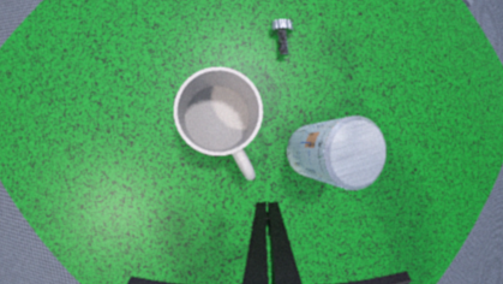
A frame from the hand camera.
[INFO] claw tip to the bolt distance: 24.9 cm
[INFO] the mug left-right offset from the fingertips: 4.9 cm to the left
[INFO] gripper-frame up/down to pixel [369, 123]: 1.7 cm up
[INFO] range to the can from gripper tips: 10.1 cm
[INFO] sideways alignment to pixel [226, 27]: 4.5 cm to the left
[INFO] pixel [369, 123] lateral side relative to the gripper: right
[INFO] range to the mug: 32.2 cm
